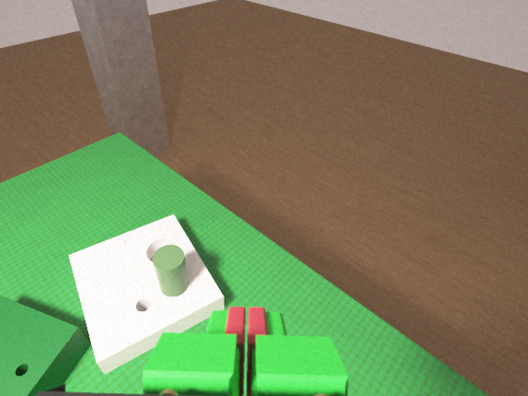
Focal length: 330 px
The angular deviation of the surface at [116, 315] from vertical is 90 degrees.
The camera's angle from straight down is 47 degrees.
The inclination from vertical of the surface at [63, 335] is 90 degrees.
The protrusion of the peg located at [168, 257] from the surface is 3 inches.
